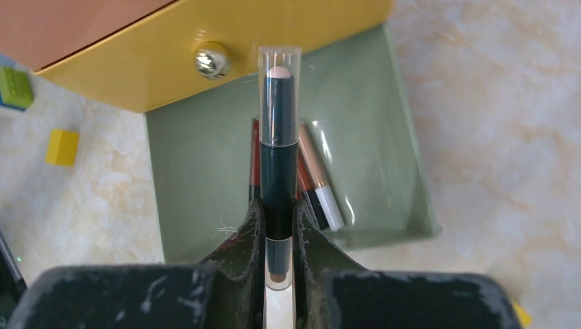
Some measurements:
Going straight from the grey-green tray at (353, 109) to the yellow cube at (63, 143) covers 40.3 cm.
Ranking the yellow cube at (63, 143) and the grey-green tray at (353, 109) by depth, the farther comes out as the yellow cube.
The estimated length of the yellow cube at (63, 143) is 4.8 cm.
